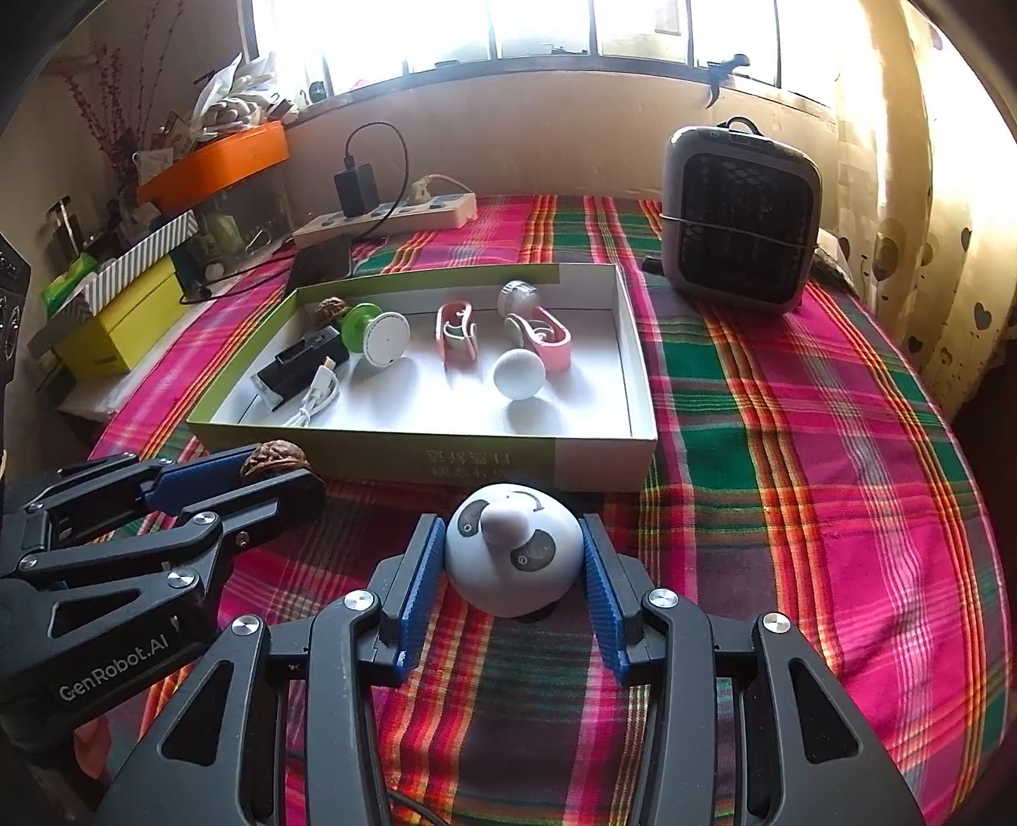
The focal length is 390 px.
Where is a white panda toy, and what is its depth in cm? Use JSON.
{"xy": [513, 543], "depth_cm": 10.4}
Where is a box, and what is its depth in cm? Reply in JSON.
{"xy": [397, 437], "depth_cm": 14.7}
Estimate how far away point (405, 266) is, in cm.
33.9
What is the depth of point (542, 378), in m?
0.193
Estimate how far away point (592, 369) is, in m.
0.213
